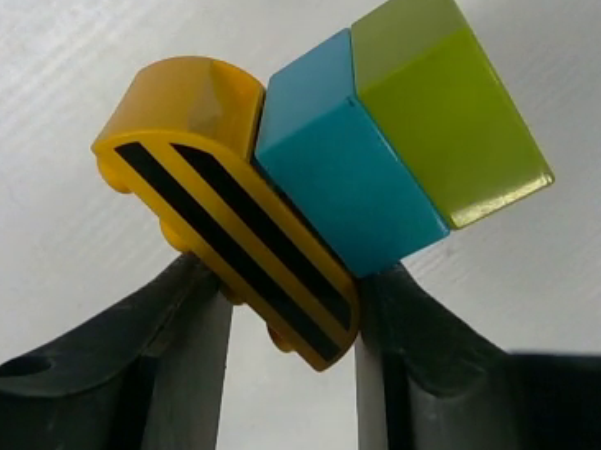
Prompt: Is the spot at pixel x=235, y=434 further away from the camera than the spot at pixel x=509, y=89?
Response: Yes.

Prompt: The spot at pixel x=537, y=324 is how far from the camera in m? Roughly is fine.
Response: 0.25 m.

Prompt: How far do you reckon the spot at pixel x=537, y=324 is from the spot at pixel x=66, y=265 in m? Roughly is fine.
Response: 0.18 m.

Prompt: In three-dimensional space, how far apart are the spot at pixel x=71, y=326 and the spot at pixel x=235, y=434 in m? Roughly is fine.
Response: 0.08 m.

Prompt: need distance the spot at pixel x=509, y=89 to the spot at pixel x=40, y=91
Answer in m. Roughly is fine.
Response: 0.16 m.

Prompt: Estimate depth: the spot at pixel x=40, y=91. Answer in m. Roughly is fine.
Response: 0.22 m.

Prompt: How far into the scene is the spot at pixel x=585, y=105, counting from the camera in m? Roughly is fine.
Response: 0.22 m.

